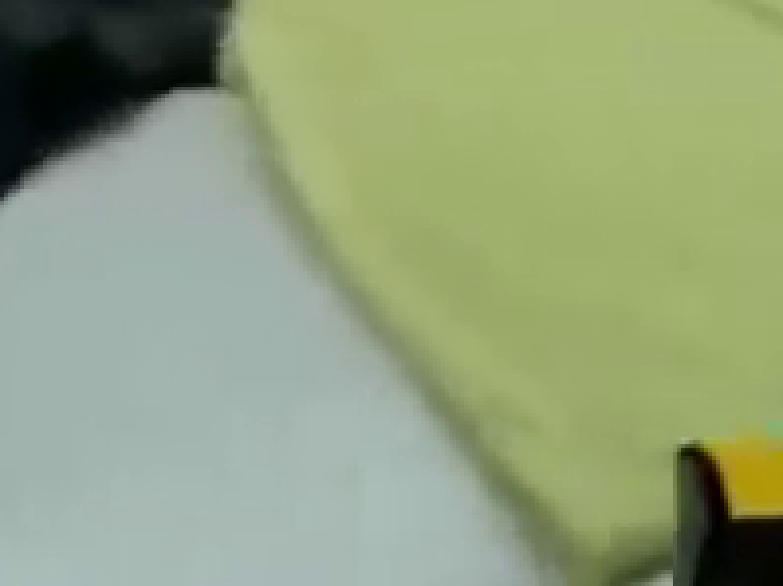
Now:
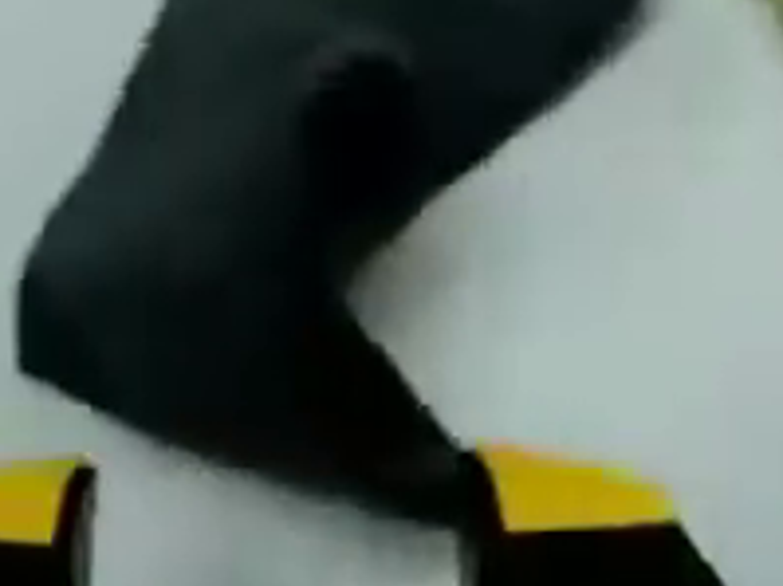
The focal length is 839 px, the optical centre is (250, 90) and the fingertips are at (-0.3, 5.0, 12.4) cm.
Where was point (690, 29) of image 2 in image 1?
[169, 145]
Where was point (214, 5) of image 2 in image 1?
out of view
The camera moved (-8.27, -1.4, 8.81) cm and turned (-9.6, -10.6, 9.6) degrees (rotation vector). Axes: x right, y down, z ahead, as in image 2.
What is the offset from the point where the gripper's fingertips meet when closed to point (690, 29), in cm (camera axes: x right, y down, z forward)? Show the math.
Same point in image 1: (169, 145)
Lens distortion: too large to triangulate
Depth by eye ≈ 19.1 cm
Right of the camera ≈ 11.1 cm
Down from the camera ≈ -1.5 cm
Offset = (right, down, depth) - fingertips = (11.1, -1.5, 19.1) - (-0.3, 5.0, 12.4) = (11.4, -6.5, 6.7) cm
Between the fingers? no
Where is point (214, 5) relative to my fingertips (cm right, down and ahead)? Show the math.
Same point in image 1: out of view, so can't triangulate
Depth by eye ≈ 22.0 cm
Right of the camera = (x - centre x) × depth / focal length = (214 - 250) × 22.0 / 839 = -0.9 cm
Down from the camera = (y - centre y) × depth / focal length = (5 - 90) × 22.0 / 839 = -2.2 cm
Offset = (right, down, depth) - fingertips = (-0.9, -2.2, 22.0) - (-0.3, 5.0, 12.4) = (-0.6, -7.2, 9.6) cm
Between the fingers? no
